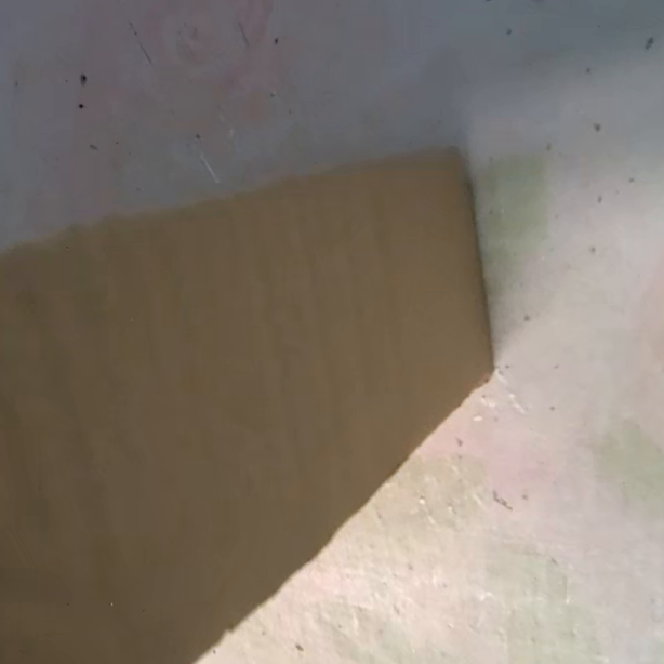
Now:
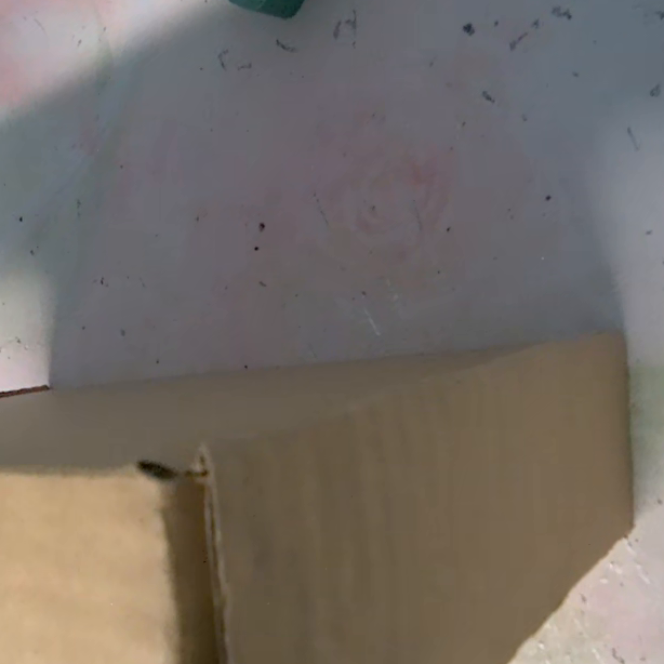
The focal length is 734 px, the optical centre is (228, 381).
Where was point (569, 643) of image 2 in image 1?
[449, 494]
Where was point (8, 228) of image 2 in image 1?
out of view
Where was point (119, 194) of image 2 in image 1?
out of view
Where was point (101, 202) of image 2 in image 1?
out of view
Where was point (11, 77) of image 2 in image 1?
out of view
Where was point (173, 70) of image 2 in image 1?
out of view
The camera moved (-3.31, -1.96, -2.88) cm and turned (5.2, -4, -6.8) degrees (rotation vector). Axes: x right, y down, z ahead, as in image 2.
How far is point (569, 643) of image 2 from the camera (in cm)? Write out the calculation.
Same point in image 1: (449, 494)
Lens distortion: small, but non-square pixels can throw off triangulation
Depth by eye ≈ 21.8 cm
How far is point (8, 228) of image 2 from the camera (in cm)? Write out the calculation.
Same point in image 1: out of view, so can't triangulate
Depth by eye ≈ 40.7 cm
